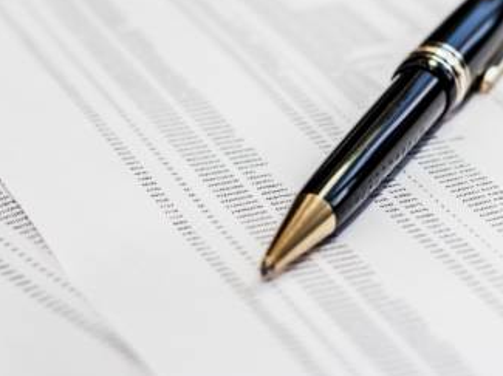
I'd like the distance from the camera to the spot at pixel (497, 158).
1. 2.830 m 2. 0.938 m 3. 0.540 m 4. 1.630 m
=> 3
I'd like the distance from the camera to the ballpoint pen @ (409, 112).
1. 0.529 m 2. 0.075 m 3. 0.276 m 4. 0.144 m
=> 1
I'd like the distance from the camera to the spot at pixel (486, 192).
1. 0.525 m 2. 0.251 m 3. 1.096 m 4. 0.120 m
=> 1
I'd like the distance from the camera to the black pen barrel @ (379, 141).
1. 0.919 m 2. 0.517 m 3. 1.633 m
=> 2
